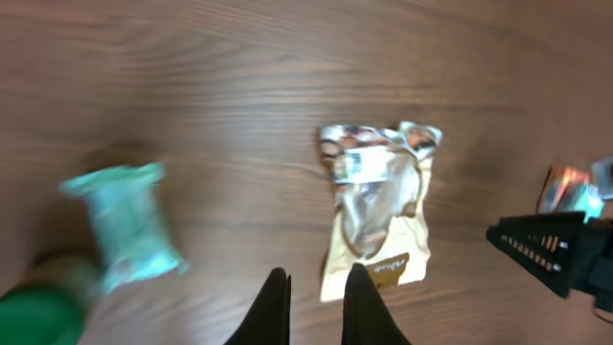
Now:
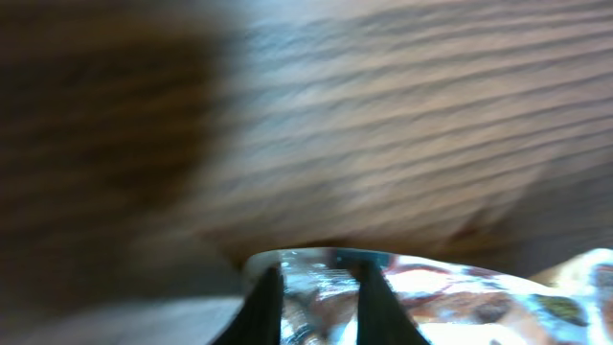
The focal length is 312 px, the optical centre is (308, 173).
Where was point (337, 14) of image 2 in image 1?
[340, 102]
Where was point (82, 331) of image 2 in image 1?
[273, 162]
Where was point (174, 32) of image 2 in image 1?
[308, 101]
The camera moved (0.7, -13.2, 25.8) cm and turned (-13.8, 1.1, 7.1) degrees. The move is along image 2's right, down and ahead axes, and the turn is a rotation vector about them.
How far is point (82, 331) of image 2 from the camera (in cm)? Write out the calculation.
Same point in image 1: (273, 162)
Lens distortion: small
With the camera's turn undone = (273, 162) rotated by (13.8, -1.1, -7.1) degrees = (260, 90)
Parallax in y = 90 - 331 = -241 px
Pixels from centre = 90 - 173 = -83 px
Depth = (focal length * move down - pixels from centre * move ahead) / parallax = (312 * (-13.2) - (-83) * 25.8) / (-241) = (-4118.4 - (-2141.4)) / (-241) = -1977 / (-241) = 8.2 cm
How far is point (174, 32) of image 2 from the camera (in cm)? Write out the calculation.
Same point in image 1: (308, 101)
Lens distortion: small
With the camera's turn undone = (308, 101) rotated by (13.8, -1.1, -7.1) degrees = (287, 17)
Parallax in x = 287 - 174 = 113 px
Pixels from centre = 287 - 308 = -21 px
Depth = (focal length * move right - pixels from centre * move ahead) / parallax = (312 * 0.7 - (-21) * 25.8) / 113 = (218.4 - (-541.8)) / 113 = 760.2 / 113 = 6.7 cm
